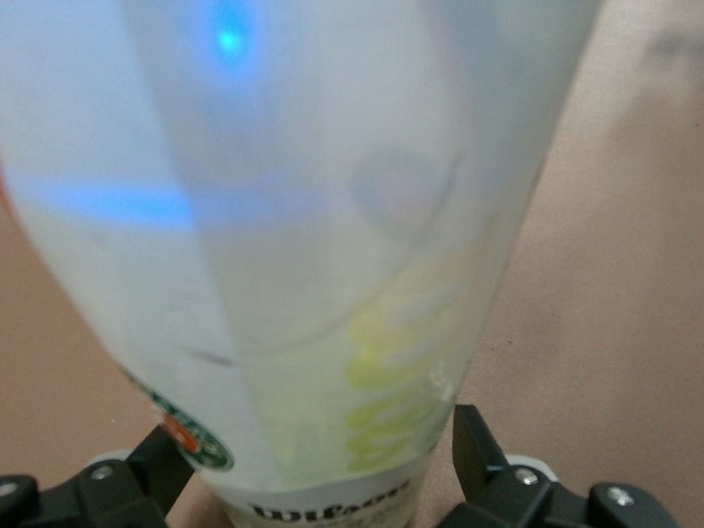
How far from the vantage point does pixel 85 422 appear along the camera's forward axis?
18.7 cm

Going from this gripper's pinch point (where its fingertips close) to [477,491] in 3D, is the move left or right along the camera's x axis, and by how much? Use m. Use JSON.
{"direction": "right", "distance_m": 0.045}

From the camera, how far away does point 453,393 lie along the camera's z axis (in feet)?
0.59

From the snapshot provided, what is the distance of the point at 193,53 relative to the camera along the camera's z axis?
8.8 centimetres

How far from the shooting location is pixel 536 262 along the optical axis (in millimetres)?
258

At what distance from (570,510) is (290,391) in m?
0.07

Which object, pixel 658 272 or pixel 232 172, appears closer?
pixel 232 172

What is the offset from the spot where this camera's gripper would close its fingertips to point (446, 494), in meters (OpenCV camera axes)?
(0.046, 0.028, 0.005)

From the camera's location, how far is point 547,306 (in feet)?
0.77

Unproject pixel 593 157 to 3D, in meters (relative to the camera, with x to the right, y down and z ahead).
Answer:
(0.190, -0.089, 0.339)

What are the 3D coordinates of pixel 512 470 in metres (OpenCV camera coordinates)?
(0.041, 0.052, 0.110)

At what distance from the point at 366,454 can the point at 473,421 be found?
0.05 m

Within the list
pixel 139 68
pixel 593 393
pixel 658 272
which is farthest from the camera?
pixel 658 272

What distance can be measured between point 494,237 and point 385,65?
141mm

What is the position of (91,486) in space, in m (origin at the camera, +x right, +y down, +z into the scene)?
(-0.062, 0.051, 0.099)

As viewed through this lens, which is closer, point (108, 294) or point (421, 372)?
point (108, 294)

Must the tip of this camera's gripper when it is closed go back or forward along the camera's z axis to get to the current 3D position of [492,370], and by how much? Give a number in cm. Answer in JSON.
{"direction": "forward", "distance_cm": 4.3}

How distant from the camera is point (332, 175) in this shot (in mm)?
100

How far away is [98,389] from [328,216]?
0.17 meters

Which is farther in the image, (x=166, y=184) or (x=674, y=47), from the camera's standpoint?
(x=674, y=47)

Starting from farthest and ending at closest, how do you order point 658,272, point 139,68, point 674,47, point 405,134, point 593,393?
point 674,47 > point 658,272 > point 593,393 > point 405,134 > point 139,68

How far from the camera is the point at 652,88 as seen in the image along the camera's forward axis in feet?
1.40

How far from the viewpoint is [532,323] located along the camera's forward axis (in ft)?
0.74

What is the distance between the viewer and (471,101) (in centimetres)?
16.4

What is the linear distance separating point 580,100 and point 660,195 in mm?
149

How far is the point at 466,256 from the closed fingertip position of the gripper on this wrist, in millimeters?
97

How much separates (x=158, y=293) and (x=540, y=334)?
194 millimetres
